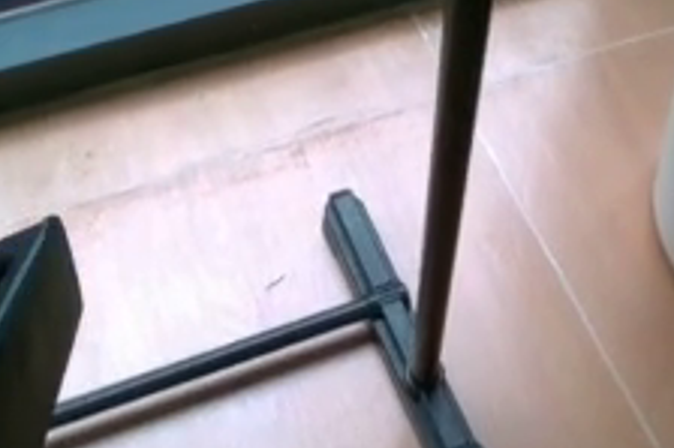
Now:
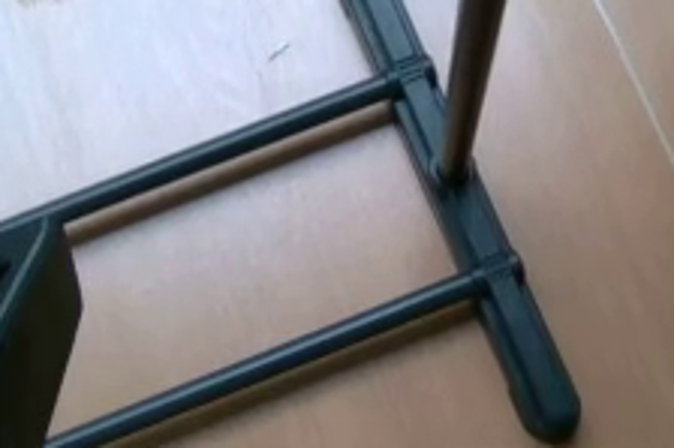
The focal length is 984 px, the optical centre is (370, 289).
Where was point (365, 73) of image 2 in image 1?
[349, 297]
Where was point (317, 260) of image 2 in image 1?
out of view
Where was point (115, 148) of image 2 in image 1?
[130, 359]
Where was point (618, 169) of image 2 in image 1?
[567, 380]
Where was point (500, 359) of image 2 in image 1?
out of view
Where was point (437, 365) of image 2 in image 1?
out of view
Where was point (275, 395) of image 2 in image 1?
out of view
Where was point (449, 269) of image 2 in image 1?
out of view
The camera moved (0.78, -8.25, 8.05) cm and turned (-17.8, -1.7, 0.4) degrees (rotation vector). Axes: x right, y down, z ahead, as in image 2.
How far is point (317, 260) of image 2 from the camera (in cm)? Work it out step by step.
Match in image 1: out of view, so can't triangulate
Depth by eye ~ 62.4 cm
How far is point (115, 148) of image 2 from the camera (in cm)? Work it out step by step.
Match in image 1: (130, 359)
Lens distortion: small
Corrected for the turn = (130, 359) rotated by (17.8, 1.7, -0.4) degrees = (154, 51)
Parallax in y = 51 - 148 = -97 px
Pixels from centre = 51 - 289 = -238 px
Depth = (focal length * move down - pixels from centre * move ahead) / parallax = (984 * (-8.25) - (-238) * 8.05) / (-97) = (-8118 - (-1915.9)) / (-97) = -6202.1 / (-97) = 63.9 cm
